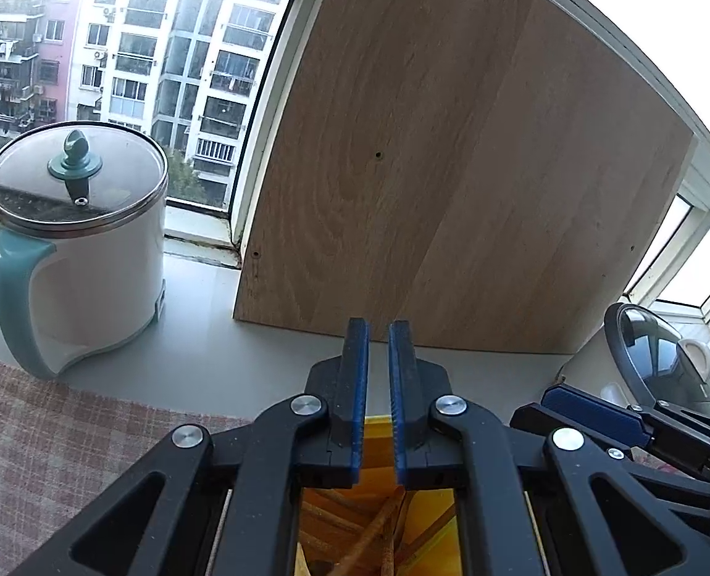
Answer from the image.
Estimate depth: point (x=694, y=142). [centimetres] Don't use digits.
thirty-six centimetres
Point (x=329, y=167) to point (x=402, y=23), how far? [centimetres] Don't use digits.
fourteen centimetres
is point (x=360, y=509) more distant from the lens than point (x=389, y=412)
no
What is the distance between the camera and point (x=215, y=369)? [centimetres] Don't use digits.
thirty-four centimetres
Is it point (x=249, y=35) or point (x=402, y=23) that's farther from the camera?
point (x=249, y=35)
